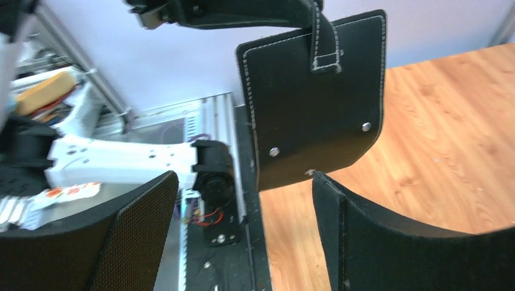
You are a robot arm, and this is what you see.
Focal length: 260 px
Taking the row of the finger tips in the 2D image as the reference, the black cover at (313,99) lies above it.
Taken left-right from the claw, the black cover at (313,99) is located 4.3 cm to the right.
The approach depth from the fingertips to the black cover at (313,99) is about 4.8 cm.
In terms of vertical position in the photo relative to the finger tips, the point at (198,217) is further down.
